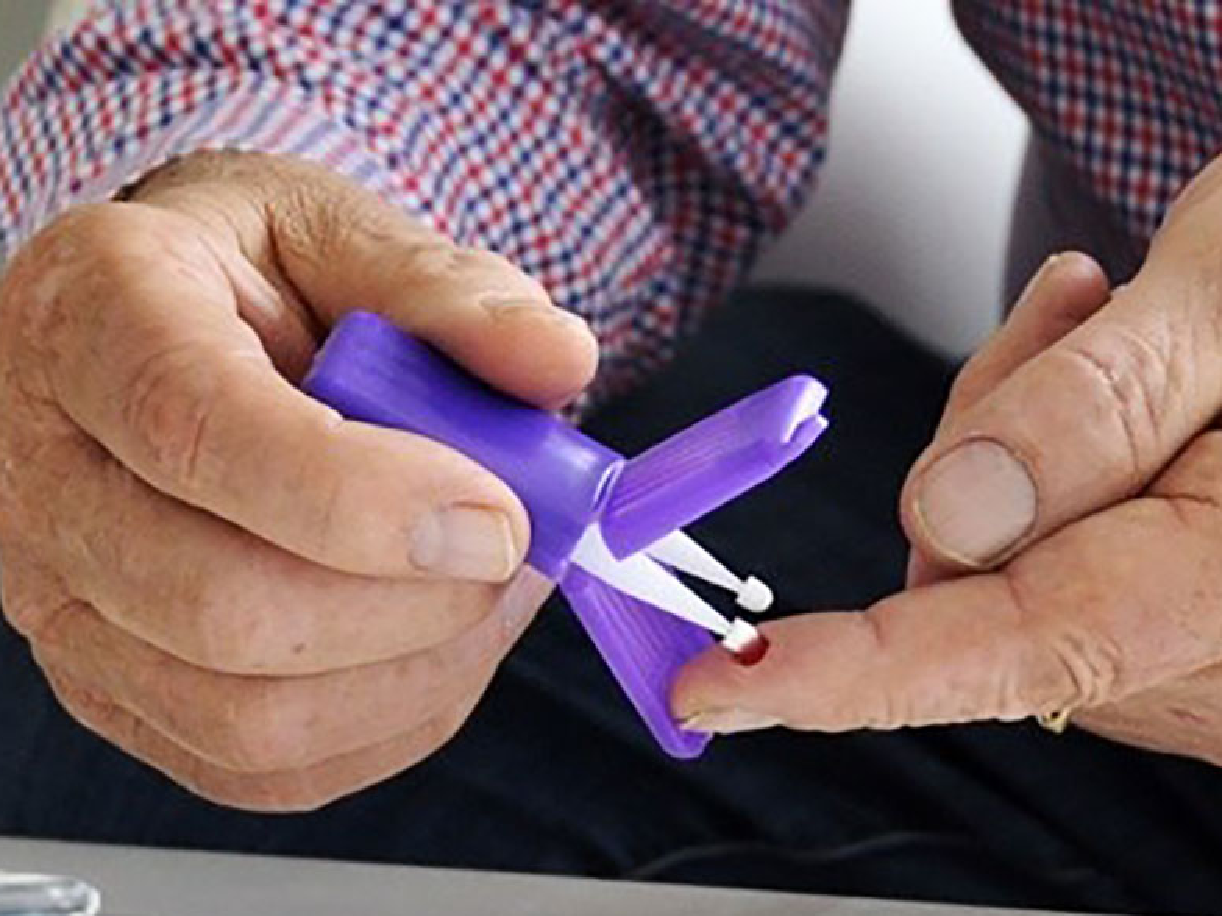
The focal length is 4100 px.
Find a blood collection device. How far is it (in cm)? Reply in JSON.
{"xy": [592, 498], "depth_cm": 53.0}
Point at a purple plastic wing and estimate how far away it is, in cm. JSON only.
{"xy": [712, 462], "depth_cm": 51.8}
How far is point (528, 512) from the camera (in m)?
0.532
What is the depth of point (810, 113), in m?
0.787
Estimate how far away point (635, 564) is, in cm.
53.5
